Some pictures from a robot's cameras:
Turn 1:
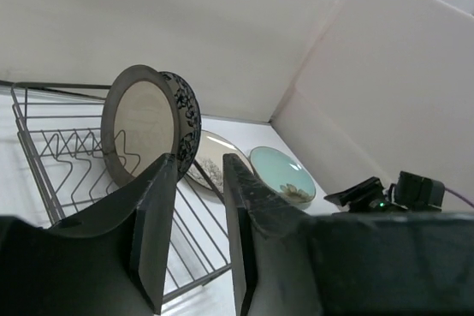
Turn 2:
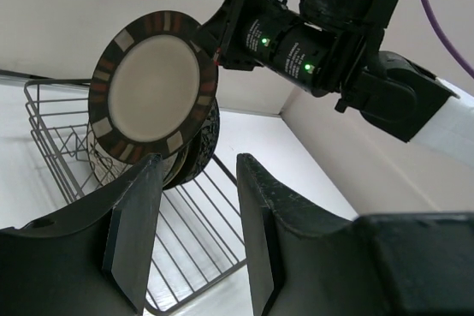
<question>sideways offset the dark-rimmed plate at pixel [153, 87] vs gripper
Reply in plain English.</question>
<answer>It's 76 mm to the left.</answer>
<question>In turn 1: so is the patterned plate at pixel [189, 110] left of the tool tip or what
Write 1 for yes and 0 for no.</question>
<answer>1</answer>
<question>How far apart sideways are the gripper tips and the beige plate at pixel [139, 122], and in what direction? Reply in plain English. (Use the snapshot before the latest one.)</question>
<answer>That's 119 mm to the left.</answer>
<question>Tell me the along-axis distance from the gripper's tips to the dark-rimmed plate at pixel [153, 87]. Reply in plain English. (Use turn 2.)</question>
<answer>The dark-rimmed plate at pixel [153, 87]: 260 mm.</answer>
